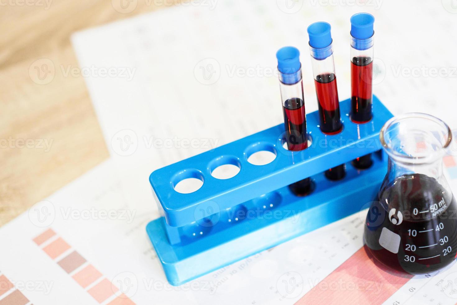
How far back from the lens is the blue rack base at x=265, y=222 (mm)? A rough figure will do. Just the number.
404

How far back from the lens is the erlenmeyer flask at x=415, y=199 (mm)? A rough figure will do. Just the number.
370

How far back from the lens is the surface at x=246, y=147 (mm)? A rough figure will do. Just the number.
400

How far back from the lens is the surface at x=231, y=24 (mm)? A rough figure will do. Just the number.
561

How far back from the lens is the surface at x=120, y=260 (mm)? A rough figure will do. Just the number.
412

How far back from the lens is the surface at x=88, y=157 (mm)? A rough figure will do. Just the number.
467

Distance from the erlenmeyer flask at x=415, y=199 to the blue rack base at x=265, y=222 (mm)? A rough figure will do. Just the number.
78

